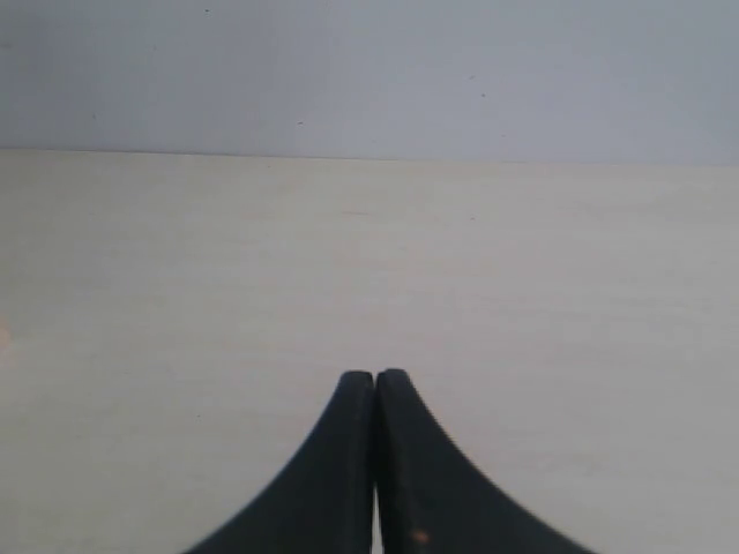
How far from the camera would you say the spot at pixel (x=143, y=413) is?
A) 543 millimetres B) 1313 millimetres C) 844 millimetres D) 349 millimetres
D
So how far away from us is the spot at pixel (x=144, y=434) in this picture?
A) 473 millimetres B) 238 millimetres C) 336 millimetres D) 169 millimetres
C
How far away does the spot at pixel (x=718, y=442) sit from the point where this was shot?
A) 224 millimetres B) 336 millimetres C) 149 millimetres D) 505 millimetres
B
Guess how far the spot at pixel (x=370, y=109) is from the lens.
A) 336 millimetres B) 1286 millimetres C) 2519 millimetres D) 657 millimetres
D
